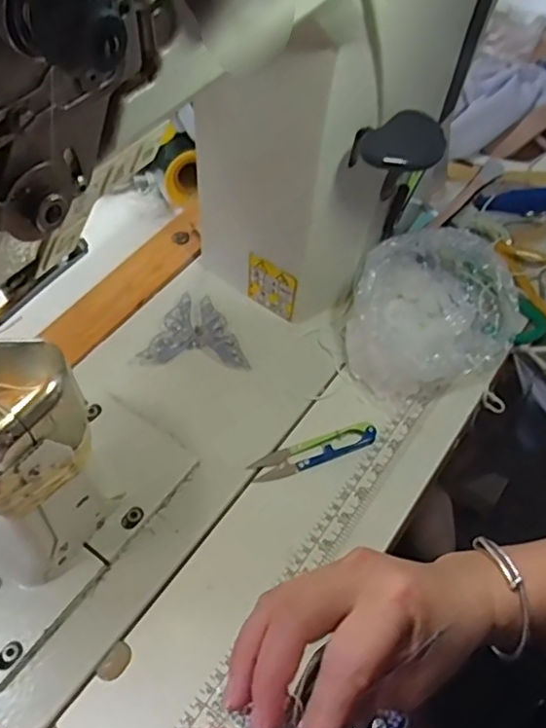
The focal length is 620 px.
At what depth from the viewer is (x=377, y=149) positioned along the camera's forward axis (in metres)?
0.398

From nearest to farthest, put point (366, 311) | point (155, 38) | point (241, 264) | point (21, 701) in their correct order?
point (155, 38) → point (21, 701) → point (366, 311) → point (241, 264)

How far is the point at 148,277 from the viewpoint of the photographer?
0.578 m

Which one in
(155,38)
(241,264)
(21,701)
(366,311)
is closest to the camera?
(155,38)

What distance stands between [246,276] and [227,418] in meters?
0.134

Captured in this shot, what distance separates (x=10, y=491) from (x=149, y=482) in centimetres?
15.3

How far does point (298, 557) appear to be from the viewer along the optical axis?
1.443 feet

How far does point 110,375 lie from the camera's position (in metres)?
0.510

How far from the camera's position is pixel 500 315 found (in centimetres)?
51.3

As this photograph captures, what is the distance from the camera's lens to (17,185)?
0.191 metres

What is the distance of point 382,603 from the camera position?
261mm

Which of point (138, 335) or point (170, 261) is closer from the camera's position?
point (138, 335)

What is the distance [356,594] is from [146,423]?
26.9 centimetres

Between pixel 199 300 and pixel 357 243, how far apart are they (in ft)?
0.482

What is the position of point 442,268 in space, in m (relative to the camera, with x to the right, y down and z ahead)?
(0.150, -0.085, 0.547)

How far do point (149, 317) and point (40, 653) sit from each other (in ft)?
0.888

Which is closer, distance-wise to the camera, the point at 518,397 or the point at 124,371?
the point at 124,371

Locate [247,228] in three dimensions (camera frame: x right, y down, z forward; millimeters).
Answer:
(-21, -110, 507)

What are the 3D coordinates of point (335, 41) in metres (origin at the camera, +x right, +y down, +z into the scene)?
(0.034, -0.175, 0.339)

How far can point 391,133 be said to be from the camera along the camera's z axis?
0.407m

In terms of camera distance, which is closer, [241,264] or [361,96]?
[361,96]

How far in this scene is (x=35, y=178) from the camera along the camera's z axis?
0.195 metres

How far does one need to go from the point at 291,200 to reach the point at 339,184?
0.038 meters
